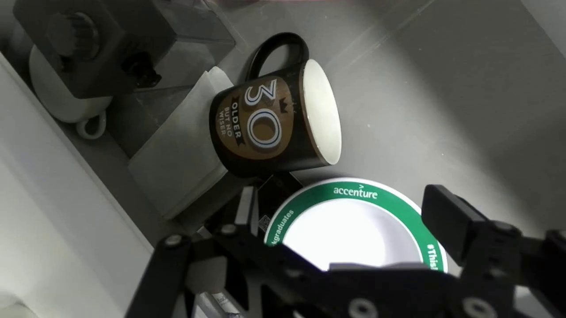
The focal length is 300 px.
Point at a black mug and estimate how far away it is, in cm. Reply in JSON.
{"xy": [276, 133], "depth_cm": 23.1}
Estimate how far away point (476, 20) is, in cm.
24.2
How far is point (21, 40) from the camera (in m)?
0.342
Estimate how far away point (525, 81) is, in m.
0.243
